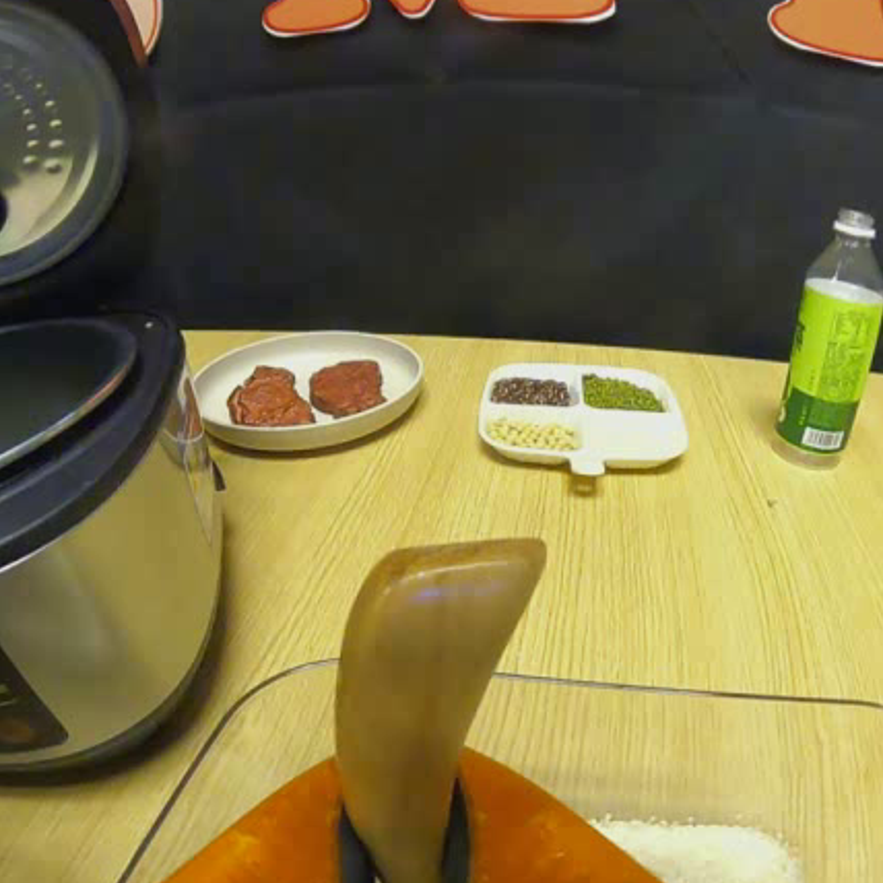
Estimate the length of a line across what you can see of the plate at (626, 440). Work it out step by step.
True size: about 15.9 cm
Edges: (477, 414), (683, 427)
Apparent size = sqrt((683 - 477)^2 + (427 - 414)^2) = 206 px
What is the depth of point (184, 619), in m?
0.248
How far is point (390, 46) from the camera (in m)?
0.536
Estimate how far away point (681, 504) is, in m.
0.396
